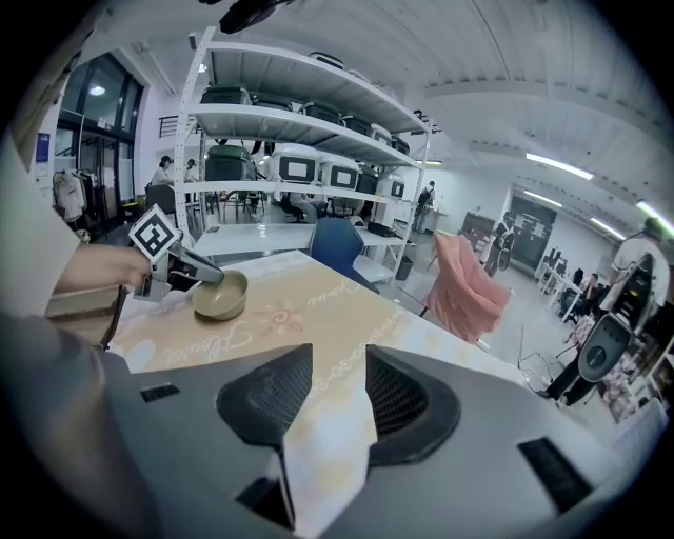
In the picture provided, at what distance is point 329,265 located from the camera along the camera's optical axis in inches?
48.16

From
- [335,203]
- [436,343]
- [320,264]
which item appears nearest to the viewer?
[436,343]

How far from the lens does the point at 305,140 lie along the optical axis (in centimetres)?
116.5

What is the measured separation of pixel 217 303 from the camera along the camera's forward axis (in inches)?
11.32

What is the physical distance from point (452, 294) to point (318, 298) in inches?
40.58

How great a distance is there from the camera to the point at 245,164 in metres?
0.829

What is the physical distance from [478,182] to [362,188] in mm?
4524

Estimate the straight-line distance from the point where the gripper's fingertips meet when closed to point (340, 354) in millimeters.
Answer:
175

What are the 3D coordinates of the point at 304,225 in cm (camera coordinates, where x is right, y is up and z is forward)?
(-35.8, 43.7, 159.3)

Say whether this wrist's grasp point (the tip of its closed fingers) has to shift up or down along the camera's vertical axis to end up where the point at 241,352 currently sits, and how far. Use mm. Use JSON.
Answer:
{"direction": "down", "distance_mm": 86}

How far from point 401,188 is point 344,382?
1718 mm

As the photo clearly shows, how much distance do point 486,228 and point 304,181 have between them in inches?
196.29

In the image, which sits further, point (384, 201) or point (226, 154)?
point (384, 201)

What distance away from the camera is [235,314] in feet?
0.911

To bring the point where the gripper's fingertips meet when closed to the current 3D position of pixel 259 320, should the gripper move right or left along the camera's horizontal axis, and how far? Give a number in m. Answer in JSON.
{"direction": "left", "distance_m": 0.153}

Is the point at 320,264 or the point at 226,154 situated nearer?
the point at 320,264

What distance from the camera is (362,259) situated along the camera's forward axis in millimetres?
2233

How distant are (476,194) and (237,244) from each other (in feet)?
18.105

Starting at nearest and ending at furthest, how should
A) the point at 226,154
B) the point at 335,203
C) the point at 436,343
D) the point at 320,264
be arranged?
the point at 436,343, the point at 320,264, the point at 226,154, the point at 335,203

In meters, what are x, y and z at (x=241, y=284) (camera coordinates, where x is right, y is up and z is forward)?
(-0.213, -0.037, 0.314)

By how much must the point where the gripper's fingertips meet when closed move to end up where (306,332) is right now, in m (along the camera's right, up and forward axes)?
(-0.055, -0.069, 0.181)

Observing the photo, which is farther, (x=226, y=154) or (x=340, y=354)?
(x=226, y=154)

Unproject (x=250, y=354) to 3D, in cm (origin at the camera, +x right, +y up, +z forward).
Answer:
(-14.6, -14.1, 22.2)

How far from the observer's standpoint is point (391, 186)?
4.490 ft

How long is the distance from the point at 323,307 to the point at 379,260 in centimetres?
217.7

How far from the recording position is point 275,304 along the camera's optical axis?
1.114 ft

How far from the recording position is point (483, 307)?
0.768 meters
